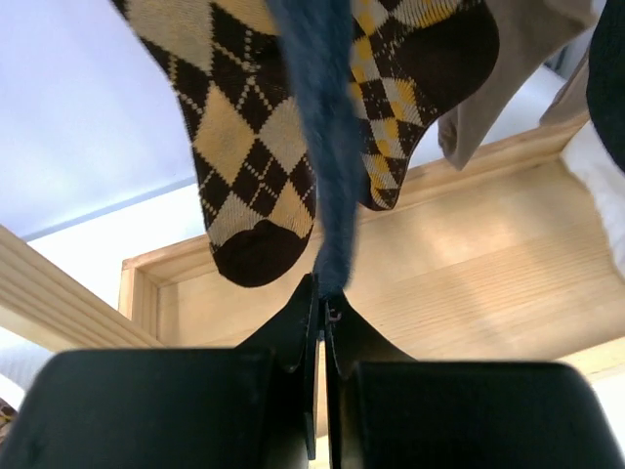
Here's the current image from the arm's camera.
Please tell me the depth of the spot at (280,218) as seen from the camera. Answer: approximately 25.1 centimeters
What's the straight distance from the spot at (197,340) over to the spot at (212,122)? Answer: approximately 25.7 centimeters
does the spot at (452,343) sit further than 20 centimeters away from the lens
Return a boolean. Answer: true
